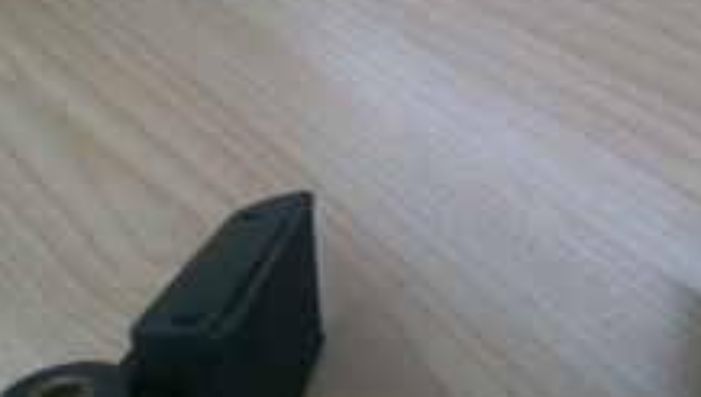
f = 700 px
| camera depth of pixel [298, 272] | 0.084 meters |
| sensor-to-pixel [470, 308] distance | 0.107 meters |
| pixel [421, 175] / pixel [298, 272] distance | 0.042 meters |
| pixel [670, 346] depth from viewpoint | 0.099 meters |
| pixel [405, 133] camera distance | 0.125 meters |
